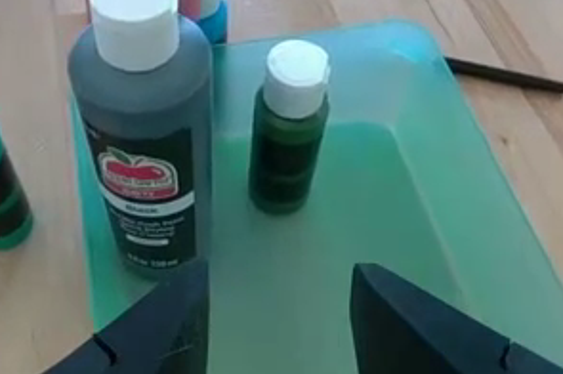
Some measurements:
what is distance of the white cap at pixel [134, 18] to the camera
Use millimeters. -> Looks like 180 mm.
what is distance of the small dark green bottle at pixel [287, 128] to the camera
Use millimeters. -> Looks like 275 mm.
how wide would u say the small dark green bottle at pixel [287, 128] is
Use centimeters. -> The small dark green bottle at pixel [287, 128]: about 3.3 cm.
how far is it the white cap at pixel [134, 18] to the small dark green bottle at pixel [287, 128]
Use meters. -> Around 0.112 m, point to point.
